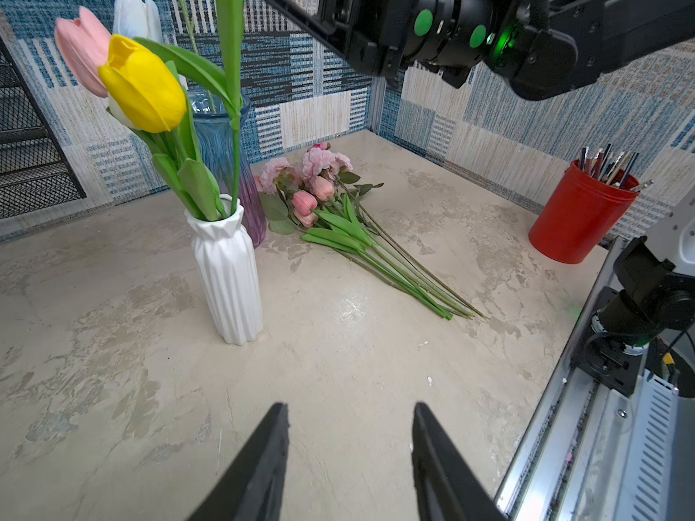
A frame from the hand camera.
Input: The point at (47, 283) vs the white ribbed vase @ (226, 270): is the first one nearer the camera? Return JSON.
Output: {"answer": false}
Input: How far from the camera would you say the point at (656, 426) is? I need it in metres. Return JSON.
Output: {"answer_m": 0.357}
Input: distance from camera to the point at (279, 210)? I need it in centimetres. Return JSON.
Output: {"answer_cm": 56.7}
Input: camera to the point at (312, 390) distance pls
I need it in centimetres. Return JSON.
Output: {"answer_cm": 35.5}
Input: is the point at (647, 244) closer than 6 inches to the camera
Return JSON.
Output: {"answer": false}
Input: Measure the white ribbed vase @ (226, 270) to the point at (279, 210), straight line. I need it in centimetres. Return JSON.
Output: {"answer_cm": 28.8}
